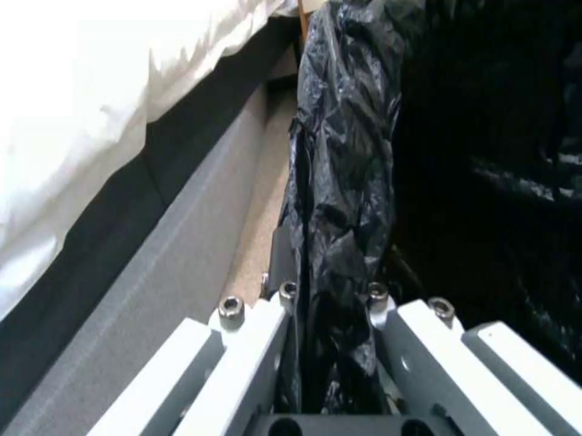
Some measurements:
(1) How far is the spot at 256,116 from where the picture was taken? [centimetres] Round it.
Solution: 97 cm
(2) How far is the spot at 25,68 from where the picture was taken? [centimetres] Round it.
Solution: 28 cm
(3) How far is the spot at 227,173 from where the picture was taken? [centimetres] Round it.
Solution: 69 cm
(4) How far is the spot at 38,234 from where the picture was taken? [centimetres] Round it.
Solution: 31 cm
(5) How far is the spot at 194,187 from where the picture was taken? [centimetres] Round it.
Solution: 58 cm
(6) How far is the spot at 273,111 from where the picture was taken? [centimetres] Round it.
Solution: 125 cm
